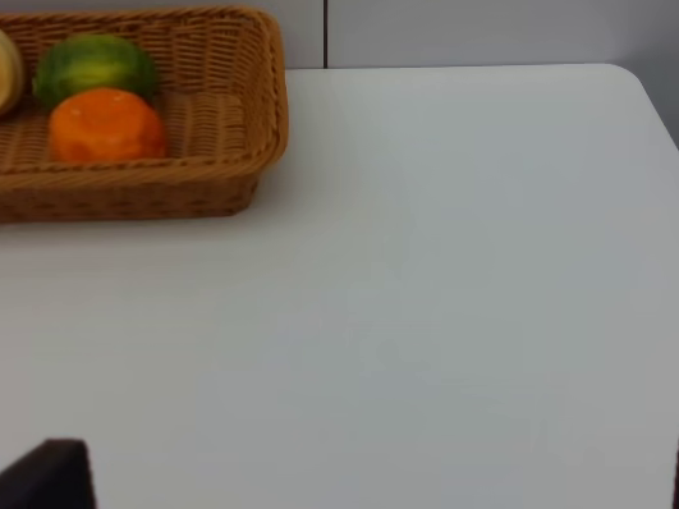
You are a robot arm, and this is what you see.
Operator: Quick one: lateral offset from the jaws to the orange at [101, 124] (cm)?
Robot: left: 16.9
Operator: how far do the fingers have to go forward to get to the orange at [101, 124]
I need it in cm.
Robot: 40.3
